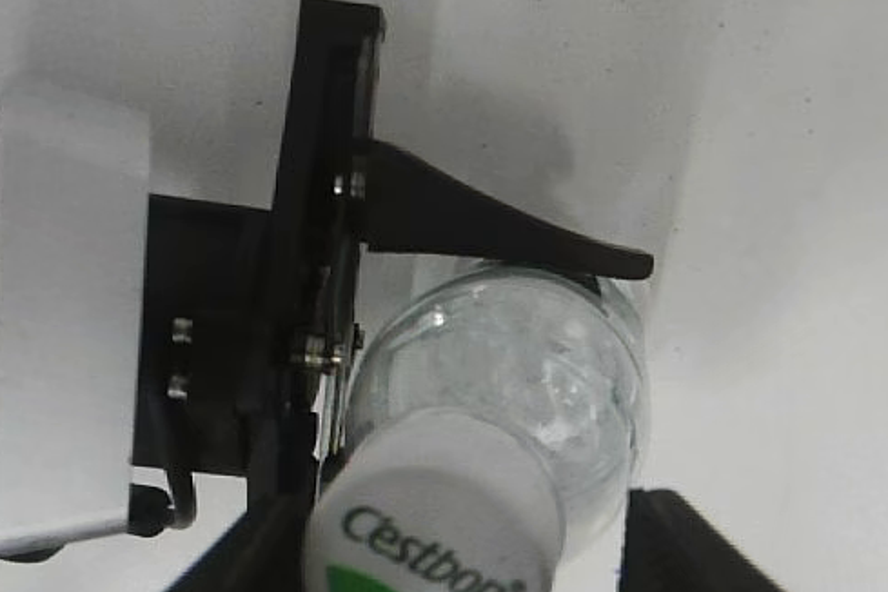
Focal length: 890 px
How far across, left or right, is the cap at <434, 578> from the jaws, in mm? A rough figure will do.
Left by 4mm.
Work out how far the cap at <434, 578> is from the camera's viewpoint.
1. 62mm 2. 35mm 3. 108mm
3
